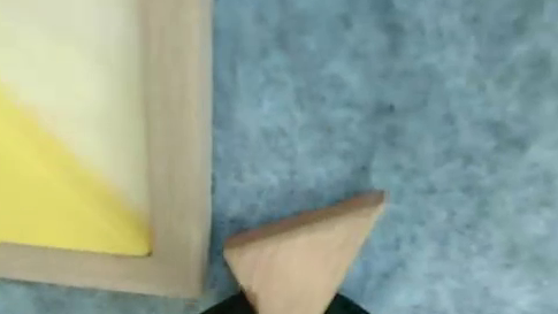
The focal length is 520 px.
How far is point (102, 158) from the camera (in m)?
0.103
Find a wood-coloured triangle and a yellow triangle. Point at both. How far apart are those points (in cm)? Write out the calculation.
Wood-coloured triangle: pixel (300, 261), depth ≈ 10.3 cm
Yellow triangle: pixel (1, 177), depth ≈ 10.7 cm
Difference across the image ≈ 6.4 cm
Depth difference = 10.7 - 10.3 = 0.4 cm
Distance = √(difference across the image² + depth difference²) = √(6.4² + 0.4²) = 6.4 cm
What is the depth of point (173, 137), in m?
0.098
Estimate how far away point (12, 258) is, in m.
0.115
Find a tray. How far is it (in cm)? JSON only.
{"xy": [175, 107], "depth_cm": 9.5}
